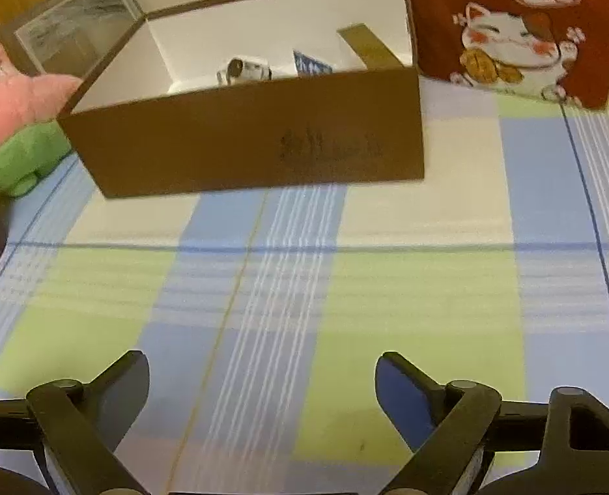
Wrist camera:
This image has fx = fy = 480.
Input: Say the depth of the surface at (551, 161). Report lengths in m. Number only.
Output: 0.415
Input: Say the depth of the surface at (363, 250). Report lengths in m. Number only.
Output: 0.395
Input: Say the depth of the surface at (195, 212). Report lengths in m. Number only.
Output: 0.467
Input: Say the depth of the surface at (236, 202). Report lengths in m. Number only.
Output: 0.464
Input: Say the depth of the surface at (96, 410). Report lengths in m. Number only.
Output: 0.090
